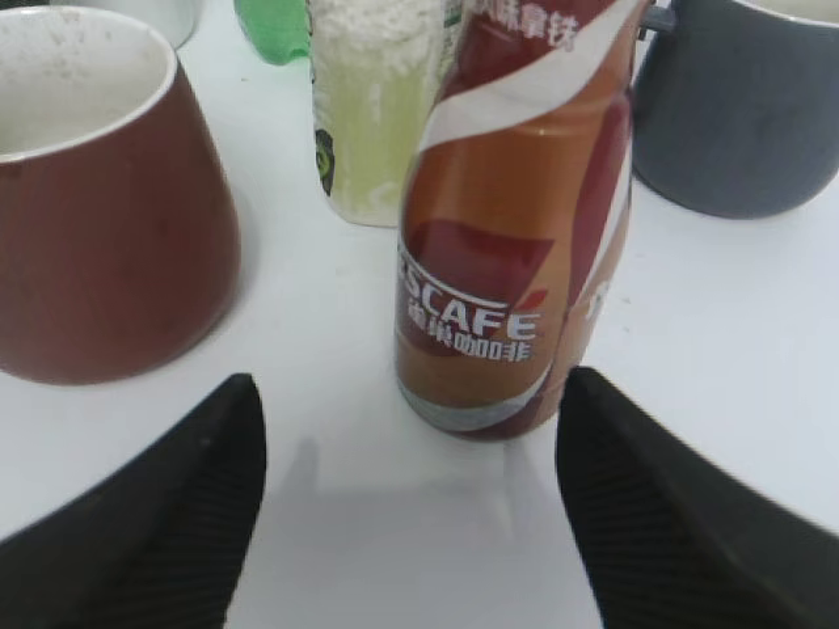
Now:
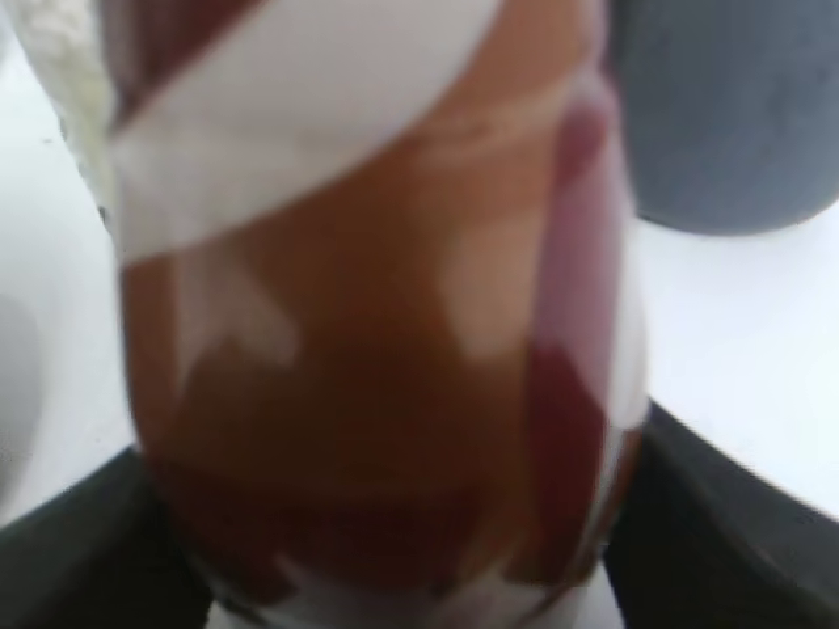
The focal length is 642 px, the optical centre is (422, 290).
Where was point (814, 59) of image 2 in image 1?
[779, 104]
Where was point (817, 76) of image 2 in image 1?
[781, 115]
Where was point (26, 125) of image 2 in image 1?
[231, 72]
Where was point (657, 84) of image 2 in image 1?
[679, 106]
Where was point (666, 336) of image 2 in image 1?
[656, 271]
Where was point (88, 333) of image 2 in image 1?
[289, 213]
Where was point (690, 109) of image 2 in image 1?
[698, 126]
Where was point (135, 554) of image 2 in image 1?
on the gripper
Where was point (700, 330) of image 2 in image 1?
[680, 271]
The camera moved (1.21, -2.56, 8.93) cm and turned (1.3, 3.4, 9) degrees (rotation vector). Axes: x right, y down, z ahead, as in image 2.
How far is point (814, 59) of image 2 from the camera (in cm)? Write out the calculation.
Match in image 1: (779, 104)
Lens distortion: small
With the camera's turn undone = (779, 104) rotated by (-1.3, -3.4, -9) degrees = (698, 76)
Disparity in x = 698 − 814 = -116 px
Pixels from centre = 698 − 422 = 276 px
Depth = (focal length × move right − pixels from centre × move ahead) ÷ disparity = (642 × 1.21 − 276 × 8.93) ÷ (-116) = (776.82 − 2464.68) ÷ (-116) = -1687.86 ÷ (-116) = 14.6 cm
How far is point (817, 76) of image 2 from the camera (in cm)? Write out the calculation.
Match in image 1: (781, 115)
Lens distortion: small
With the camera's turn undone = (781, 115) rotated by (-1.3, -3.4, -9) degrees = (701, 86)
Disparity in x = 701 − 817 = -116 px
Pixels from centre = 701 − 422 = 279 px
Depth = (focal length × move right − pixels from centre × move ahead) ÷ disparity = (642 × 1.21 − 279 × 8.93) ÷ (-116) = (776.82 − 2491.47) ÷ (-116) = -1714.65 ÷ (-116) = 14.8 cm
